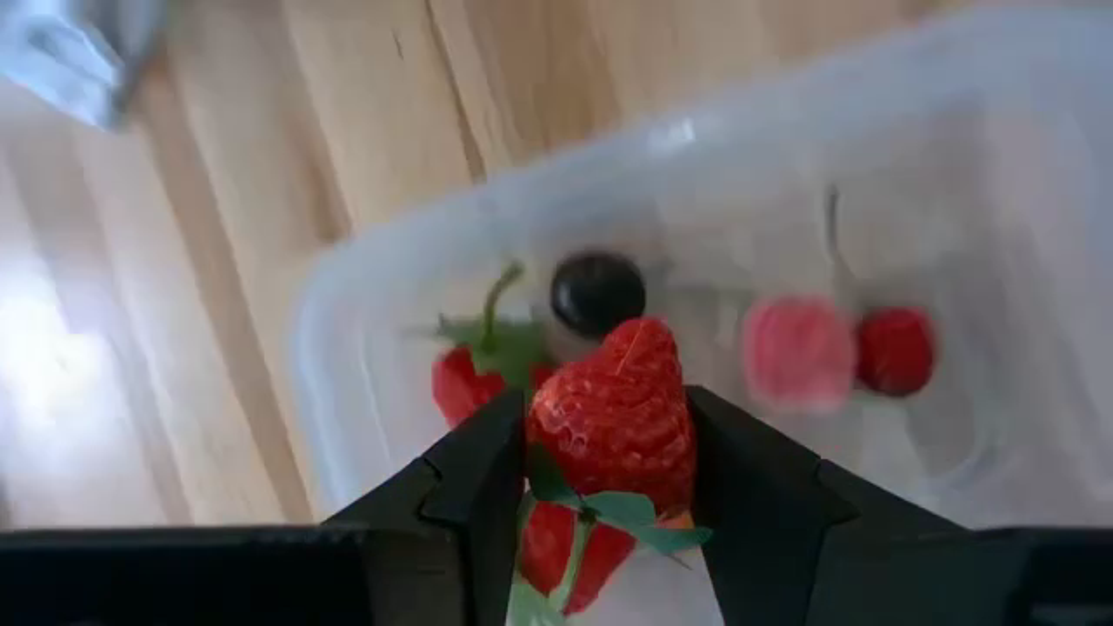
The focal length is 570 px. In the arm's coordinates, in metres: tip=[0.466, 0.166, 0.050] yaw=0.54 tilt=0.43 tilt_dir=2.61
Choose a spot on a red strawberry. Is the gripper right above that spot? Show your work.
Red strawberry: pixel (607, 409)
Spot straight below the gripper: (612, 416)
Gap right in the picture ≈ 0.001 m
Gap up in the picture ≈ 0.004 m
Picture right, in the arm's axes = (cos(yaw), sin(yaw)) = (cos(0.54), sin(0.54)) = (0.858, 0.514)
Picture up, in the arm's axes = (-sin(yaw), cos(yaw)) = (-0.514, 0.858)
Move = gap right × picture right + gap up × picture up = 0.001 × (0.858, 0.514) + 0.004 × (-0.514, 0.858) = (-0.001, 0.004) m
Target = tip + move = (0.466, 0.166) + (-0.001, 0.004) = (0.465, 0.170) m
Length of the move = √((-0.001)² + 0.004²) = 0.004 m
Lined up (within 0.02 m)? 0.004 < 0.02, so yes
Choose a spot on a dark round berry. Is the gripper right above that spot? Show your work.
Dark round berry: pixel (597, 291)
Spot straight below the gripper: (612, 416)
Gap right in the picture ≈ -0.011 m
Gap up in the picture ≈ 0.029 m
Picture right, in the arm's axes = (cos(yaw), sin(yaw)) = (cos(0.54), sin(0.54)) = (0.858, 0.514)
Picture up, in the arm's axes = (-sin(yaw), cos(yaw)) = (-0.514, 0.858)
Move = gap right × picture right + gap up × picture up = -0.011 × (0.858, 0.514) + 0.029 × (-0.514, 0.858) = (-0.024, 0.019) m
Target = tip + move = (0.466, 0.166) + (-0.024, 0.019) = (0.442, 0.185) m
Length of the move = √((-0.024)² + 0.019²) = 0.031 m
Lined up (within 0.02 m)? 0.031 ≥ 0.02, so no
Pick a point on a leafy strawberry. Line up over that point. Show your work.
Leafy strawberry: pixel (465, 376)
Spot straight below the gripper: (612, 416)
Gap right in the picture ≈ -0.046 m
Gap up in the picture ≈ 0.004 m
Picture right, in the arm's axes = (cos(yaw), sin(yaw)) = (cos(0.54), sin(0.54)) = (0.858, 0.514)
Picture up, in the arm's axes = (-sin(yaw), cos(yaw)) = (-0.514, 0.858)
Move = gap right × picture right + gap up × picture up = -0.046 × (0.858, 0.514) + 0.004 × (-0.514, 0.858) = (-0.042, -0.020) m
Target = tip + move = (0.466, 0.166) + (-0.042, -0.020) = (0.424, 0.146) m
Length of the move = √((-0.042)² + (-0.020)²) = 0.047 m
Already lined up (within 0.02 m)? 0.047 ≥ 0.02, so no
